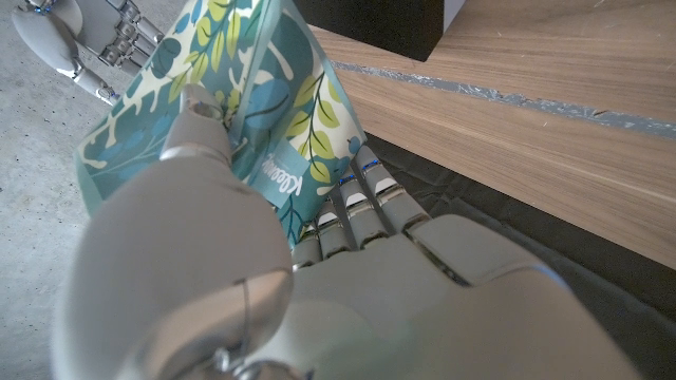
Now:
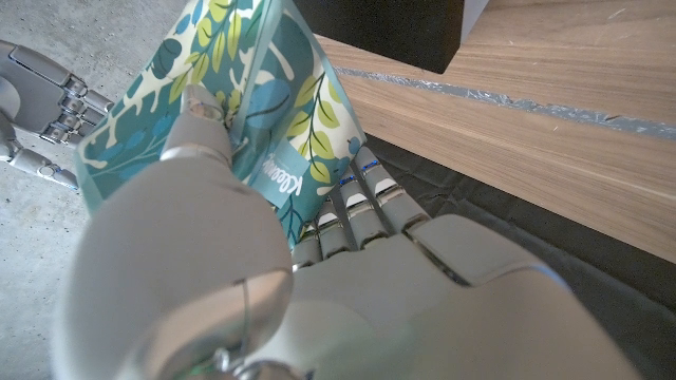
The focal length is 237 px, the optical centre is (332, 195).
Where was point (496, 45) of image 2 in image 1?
[485, 37]
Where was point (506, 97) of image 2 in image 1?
[496, 92]
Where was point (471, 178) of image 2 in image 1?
[465, 177]
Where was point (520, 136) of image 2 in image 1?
[510, 133]
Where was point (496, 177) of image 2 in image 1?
[489, 176]
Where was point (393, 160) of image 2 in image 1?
[388, 158]
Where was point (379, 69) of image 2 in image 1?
[372, 62]
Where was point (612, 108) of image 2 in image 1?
[599, 102]
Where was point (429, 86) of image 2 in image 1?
[421, 80]
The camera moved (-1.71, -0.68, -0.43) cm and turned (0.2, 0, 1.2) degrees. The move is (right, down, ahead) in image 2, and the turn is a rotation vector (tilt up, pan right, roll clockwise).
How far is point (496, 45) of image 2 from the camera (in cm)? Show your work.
Match in image 1: (485, 37)
Lens distortion: small, but non-square pixels can throw off triangulation
Estimated depth: about 23.0 cm
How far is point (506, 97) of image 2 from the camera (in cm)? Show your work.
Match in image 1: (496, 92)
Lens distortion: small, but non-square pixels can throw off triangulation
Estimated depth: about 27.5 cm
